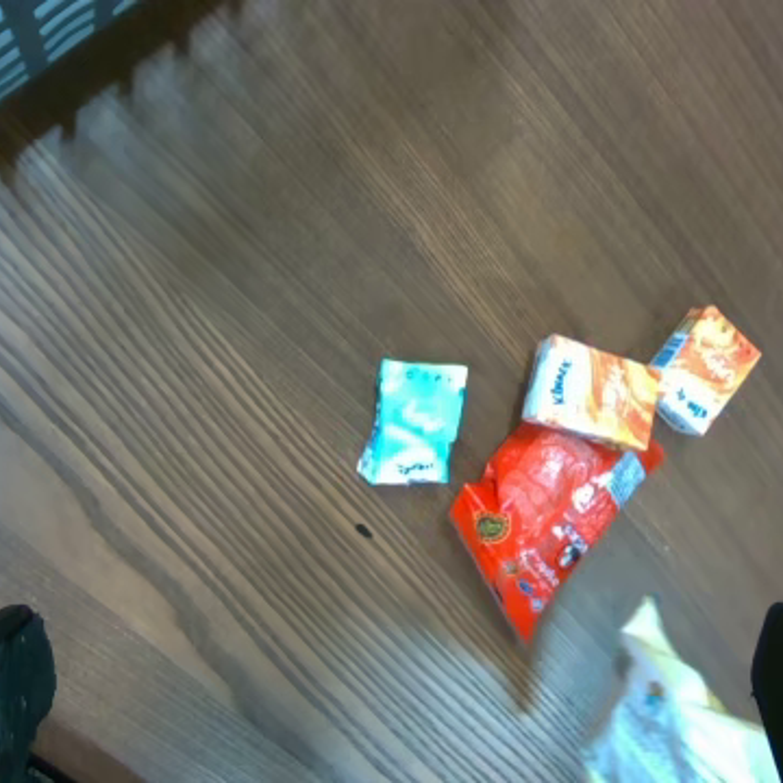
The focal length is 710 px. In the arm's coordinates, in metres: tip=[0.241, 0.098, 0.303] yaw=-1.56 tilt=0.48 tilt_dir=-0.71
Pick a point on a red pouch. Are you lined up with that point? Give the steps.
Red pouch: pixel (560, 481)
Spot straight below the gripper: (218, 396)
Offset right in the picture ~ 0.197 m
Offset up in the picture ~ -0.053 m
Picture right, in the arm's axes = (cos(yaw), sin(yaw)) = (cos(-1.56), sin(-1.56)) = (0.011, -1.000)
Picture up, in the arm's axes = (-sin(yaw), cos(yaw)) = (1.000, 0.011)
Move = offset right * picture right + offset up * picture up = 0.197 * (0.011, -1.000) + (-0.053) * (1.000, 0.011) = (-0.051, -0.198) m
Target = tip + move = (0.241, 0.098) + (-0.051, -0.198) = (0.190, -0.100) m
Length of the move = sqrt((-0.051)**2 + (-0.198)**2) = 0.204 m
Lined up (within 0.02 m)? 0.204 >= 0.02, so no
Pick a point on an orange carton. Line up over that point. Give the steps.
Orange carton: pixel (710, 357)
Spot straight below the gripper: (218, 396)
Offset right in the picture ~ 0.315 m
Offset up in the picture ~ 0.021 m
Picture right, in the arm's axes = (cos(yaw), sin(yaw)) = (cos(-1.56), sin(-1.56)) = (0.011, -1.000)
Picture up, in the arm's axes = (-sin(yaw), cos(yaw)) = (1.000, 0.011)
Move = offset right * picture right + offset up * picture up = 0.315 * (0.011, -1.000) + 0.021 * (1.000, 0.011) = (0.024, -0.315) m
Target = tip + move = (0.241, 0.098) + (0.024, -0.315) = (0.265, -0.217) m
Length of the move = sqrt(0.024**2 + (-0.315)**2) = 0.316 m
Lined up to begin with (within 0.02 m)? 0.316 >= 0.02, so no
